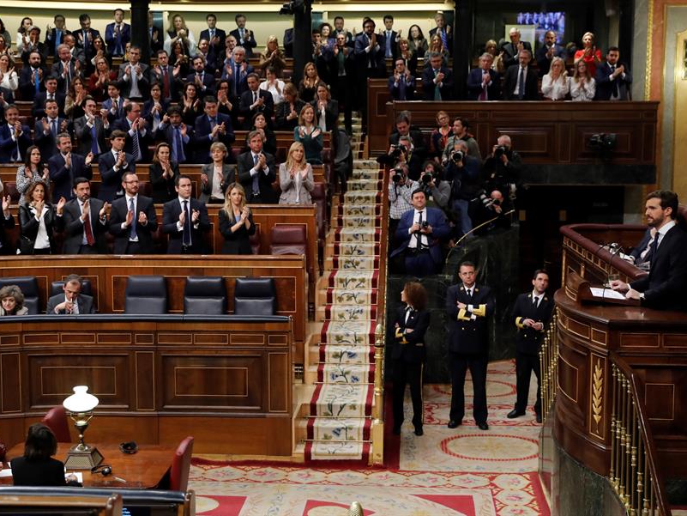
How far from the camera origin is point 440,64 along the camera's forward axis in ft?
41.5

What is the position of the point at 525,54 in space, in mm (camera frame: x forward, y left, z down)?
(12295, -2108, -2357)

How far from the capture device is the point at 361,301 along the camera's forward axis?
9596 mm

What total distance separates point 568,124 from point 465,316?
4.88 m

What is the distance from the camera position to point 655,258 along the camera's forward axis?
551 centimetres

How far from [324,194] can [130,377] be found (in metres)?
3.32

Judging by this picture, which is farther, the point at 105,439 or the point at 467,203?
the point at 467,203

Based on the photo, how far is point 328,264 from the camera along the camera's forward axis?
33.6 feet

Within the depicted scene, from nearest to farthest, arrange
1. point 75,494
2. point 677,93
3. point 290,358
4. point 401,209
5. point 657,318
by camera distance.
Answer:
point 75,494 → point 657,318 → point 290,358 → point 401,209 → point 677,93

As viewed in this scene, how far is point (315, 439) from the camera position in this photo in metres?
7.83

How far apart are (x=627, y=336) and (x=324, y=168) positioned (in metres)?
5.69

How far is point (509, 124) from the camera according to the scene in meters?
12.4

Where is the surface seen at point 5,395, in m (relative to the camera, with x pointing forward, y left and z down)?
(7.50, 2.40, 0.98)

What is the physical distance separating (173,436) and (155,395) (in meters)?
0.32

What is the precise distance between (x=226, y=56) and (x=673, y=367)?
8.93 m

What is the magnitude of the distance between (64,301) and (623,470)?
455 cm

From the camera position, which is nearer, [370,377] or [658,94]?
[370,377]

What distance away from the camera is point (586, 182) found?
12.5 metres

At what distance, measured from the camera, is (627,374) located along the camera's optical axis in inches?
201

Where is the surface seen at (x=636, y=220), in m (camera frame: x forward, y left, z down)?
(13.33, -3.68, -0.47)

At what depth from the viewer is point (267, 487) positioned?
280 inches

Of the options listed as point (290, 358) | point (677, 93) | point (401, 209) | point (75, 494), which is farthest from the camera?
point (677, 93)

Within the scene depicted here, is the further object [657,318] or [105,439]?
[105,439]
